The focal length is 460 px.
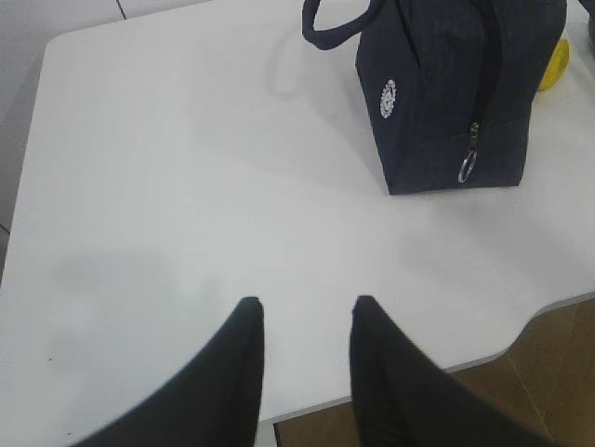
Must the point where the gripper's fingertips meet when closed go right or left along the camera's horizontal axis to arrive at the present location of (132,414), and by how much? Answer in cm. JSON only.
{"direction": "left", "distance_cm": 2.7}

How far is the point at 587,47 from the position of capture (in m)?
0.533

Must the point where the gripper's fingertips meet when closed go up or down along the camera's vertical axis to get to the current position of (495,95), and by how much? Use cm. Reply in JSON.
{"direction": "up", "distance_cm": 12.4}

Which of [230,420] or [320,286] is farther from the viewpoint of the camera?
[320,286]

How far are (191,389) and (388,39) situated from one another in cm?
39.1

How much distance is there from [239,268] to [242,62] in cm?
29.7

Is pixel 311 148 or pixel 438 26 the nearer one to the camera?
pixel 438 26

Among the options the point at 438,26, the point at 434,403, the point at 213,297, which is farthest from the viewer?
the point at 213,297

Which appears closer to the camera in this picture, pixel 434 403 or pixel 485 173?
pixel 434 403

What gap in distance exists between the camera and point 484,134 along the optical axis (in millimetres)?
386

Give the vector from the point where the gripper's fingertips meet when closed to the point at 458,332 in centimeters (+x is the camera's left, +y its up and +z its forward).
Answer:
(-12.3, -6.2, 24.0)

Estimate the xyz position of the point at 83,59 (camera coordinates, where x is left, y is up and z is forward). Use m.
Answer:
(0.291, 0.203, 0.628)

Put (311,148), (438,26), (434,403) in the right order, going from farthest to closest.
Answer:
1. (311,148)
2. (438,26)
3. (434,403)

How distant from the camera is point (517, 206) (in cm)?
42.1

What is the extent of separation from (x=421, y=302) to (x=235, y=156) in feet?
0.802

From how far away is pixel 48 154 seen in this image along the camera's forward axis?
52.7 centimetres

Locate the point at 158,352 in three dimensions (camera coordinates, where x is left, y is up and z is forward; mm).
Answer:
(114, -118, 377)

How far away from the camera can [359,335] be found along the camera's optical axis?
0.332 ft

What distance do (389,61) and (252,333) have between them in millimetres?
366

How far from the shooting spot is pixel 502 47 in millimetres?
330

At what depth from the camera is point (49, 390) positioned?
1.204 feet

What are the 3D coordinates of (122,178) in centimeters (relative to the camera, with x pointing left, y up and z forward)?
(18.8, 3.2, 49.3)

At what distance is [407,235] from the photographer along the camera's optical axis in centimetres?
41.5

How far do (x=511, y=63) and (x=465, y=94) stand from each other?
0.037m

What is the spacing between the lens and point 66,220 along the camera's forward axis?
0.467 m

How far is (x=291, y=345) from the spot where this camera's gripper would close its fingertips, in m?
0.259

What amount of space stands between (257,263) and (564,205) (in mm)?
281
